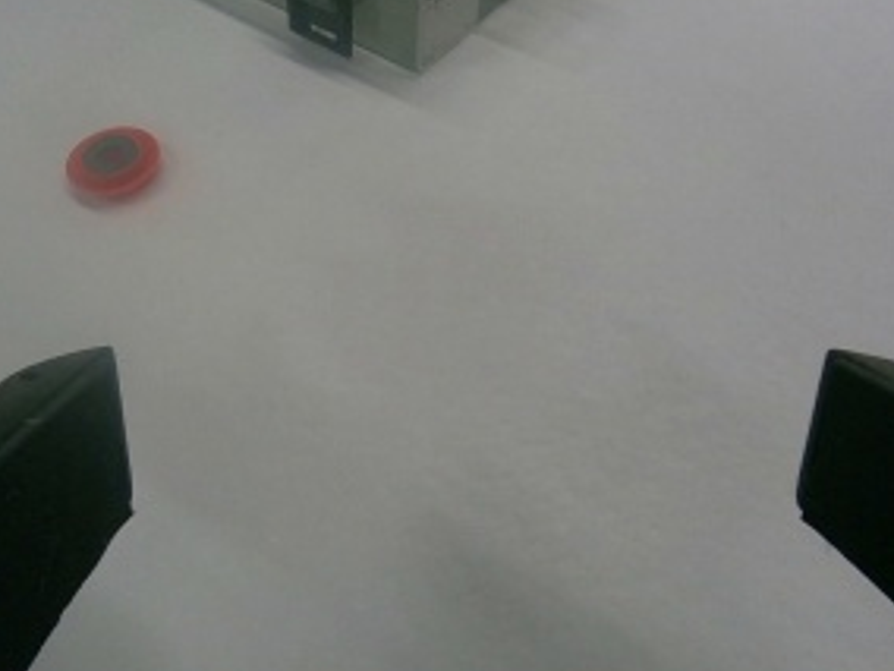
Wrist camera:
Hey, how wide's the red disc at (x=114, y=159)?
About 3.0cm, judging by the image.

